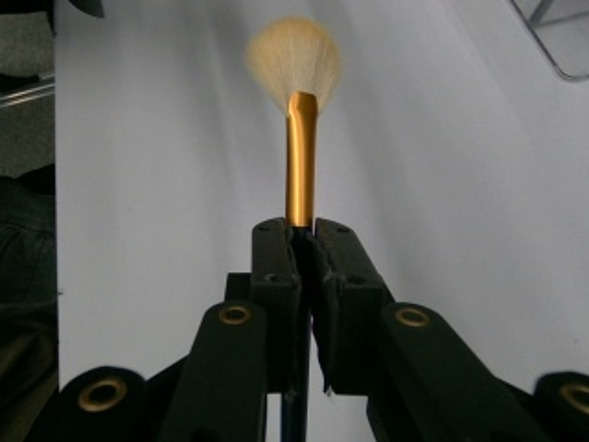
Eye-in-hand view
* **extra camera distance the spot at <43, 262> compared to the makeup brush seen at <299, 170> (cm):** 21.2
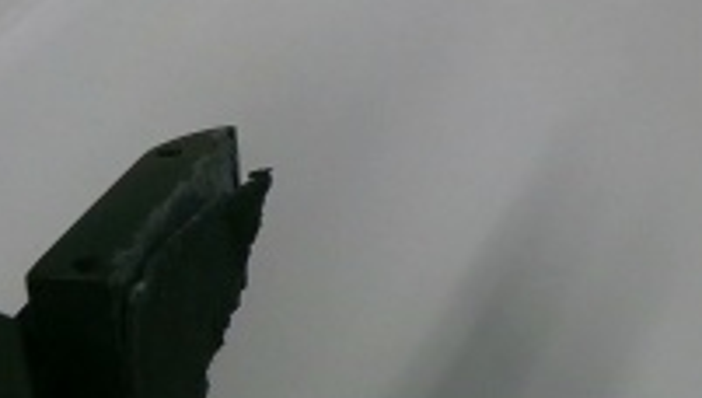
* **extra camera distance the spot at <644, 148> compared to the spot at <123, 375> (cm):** 12.0
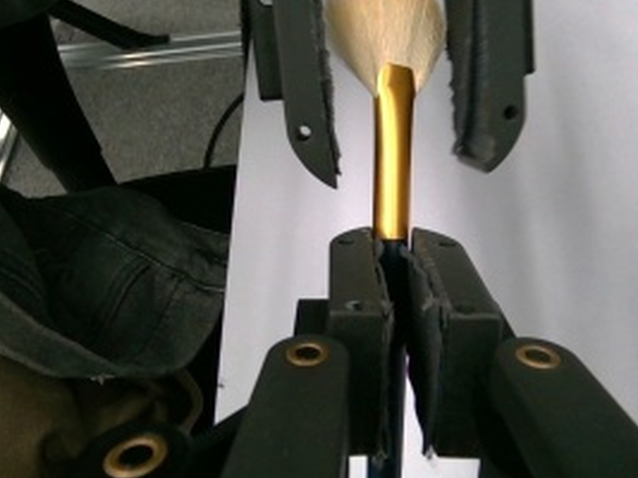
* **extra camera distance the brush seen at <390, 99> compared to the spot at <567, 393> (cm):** 2.8
